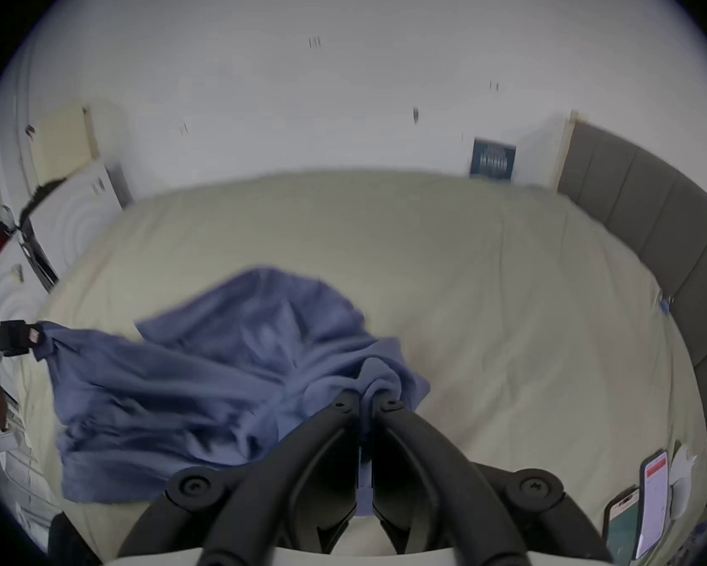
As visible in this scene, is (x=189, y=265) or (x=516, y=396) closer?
(x=516, y=396)

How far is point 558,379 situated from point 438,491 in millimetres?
277

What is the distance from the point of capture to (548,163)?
25.93 inches

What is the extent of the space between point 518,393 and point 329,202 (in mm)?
527

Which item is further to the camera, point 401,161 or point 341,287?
point 401,161

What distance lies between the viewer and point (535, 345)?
23.3cm

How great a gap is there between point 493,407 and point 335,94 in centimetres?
93.3

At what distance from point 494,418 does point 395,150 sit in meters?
0.855

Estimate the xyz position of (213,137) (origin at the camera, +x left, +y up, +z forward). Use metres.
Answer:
(0.598, 0.619, 0.780)

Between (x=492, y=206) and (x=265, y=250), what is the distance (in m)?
0.522

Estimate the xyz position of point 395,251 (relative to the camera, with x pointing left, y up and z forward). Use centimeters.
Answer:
(-6.8, 5.2, 38.5)

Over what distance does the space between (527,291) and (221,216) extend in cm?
68.6

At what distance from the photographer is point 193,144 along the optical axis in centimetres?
80.0

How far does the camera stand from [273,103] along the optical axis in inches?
27.14

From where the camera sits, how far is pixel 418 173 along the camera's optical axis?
71.5 centimetres

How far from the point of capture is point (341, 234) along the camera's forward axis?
0.435 metres

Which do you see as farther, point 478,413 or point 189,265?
point 189,265

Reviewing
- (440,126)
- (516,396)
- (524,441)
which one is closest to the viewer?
(524,441)

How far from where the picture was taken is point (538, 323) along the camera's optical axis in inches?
9.98

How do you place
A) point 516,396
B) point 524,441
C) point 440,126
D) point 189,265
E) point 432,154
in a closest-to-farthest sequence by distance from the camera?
point 524,441 → point 516,396 → point 189,265 → point 440,126 → point 432,154

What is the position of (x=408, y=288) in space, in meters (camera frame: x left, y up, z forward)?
(-0.076, -0.007, 0.323)

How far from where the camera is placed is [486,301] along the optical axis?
29.2cm

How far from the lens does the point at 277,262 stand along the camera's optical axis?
0.384m
